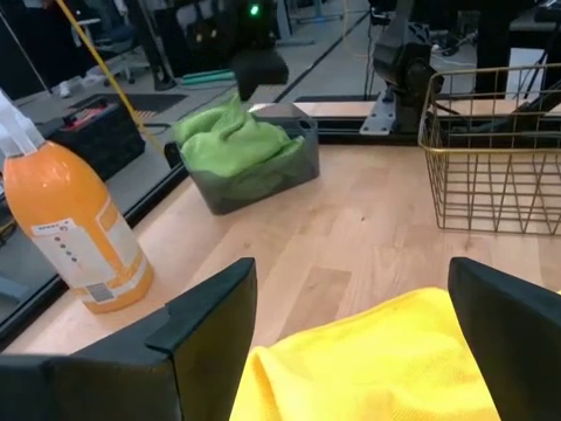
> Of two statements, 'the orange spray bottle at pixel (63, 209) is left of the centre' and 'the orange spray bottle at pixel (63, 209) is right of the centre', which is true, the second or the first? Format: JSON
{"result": "the first"}
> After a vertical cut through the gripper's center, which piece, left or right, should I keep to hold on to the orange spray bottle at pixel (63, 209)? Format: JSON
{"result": "left"}
